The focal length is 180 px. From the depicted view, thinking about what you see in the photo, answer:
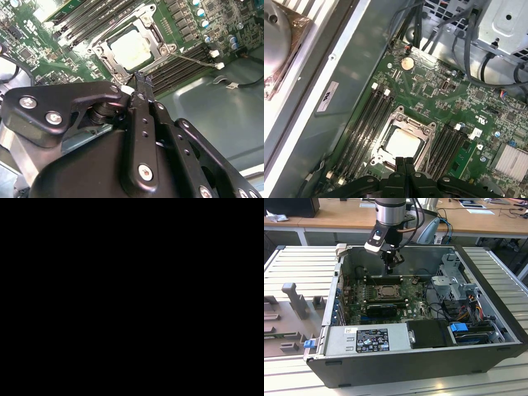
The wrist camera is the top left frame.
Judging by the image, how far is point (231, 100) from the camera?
20.9 centimetres

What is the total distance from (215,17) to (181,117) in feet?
0.417

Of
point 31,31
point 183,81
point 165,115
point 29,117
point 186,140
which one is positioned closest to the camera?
point 29,117

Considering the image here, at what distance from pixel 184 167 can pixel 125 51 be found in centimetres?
17.9

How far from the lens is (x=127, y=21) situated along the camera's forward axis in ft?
0.699

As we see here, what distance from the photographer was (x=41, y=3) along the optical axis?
200 millimetres

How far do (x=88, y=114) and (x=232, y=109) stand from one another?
16.5 centimetres

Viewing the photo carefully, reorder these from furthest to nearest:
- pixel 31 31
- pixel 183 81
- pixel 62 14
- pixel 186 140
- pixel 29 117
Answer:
pixel 183 81, pixel 31 31, pixel 62 14, pixel 186 140, pixel 29 117

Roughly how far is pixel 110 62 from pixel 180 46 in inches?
3.68

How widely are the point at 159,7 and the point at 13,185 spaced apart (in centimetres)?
31.2

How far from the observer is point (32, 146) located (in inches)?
2.60

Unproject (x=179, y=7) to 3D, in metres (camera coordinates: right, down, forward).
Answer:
(0.055, -0.106, 0.206)

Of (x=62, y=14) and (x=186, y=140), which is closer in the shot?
(x=186, y=140)

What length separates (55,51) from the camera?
23.3 centimetres

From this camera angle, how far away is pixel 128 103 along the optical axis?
4.57 inches

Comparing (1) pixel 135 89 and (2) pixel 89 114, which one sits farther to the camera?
(1) pixel 135 89

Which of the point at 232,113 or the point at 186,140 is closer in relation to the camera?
the point at 186,140

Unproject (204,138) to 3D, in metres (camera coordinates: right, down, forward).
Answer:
(0.044, 0.024, 0.110)

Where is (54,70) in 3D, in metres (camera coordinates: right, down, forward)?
(-0.109, -0.039, 0.248)

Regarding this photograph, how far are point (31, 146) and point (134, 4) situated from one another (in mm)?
191

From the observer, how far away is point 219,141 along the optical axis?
181mm

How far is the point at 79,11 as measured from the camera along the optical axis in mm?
203

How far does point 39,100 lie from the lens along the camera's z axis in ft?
0.237
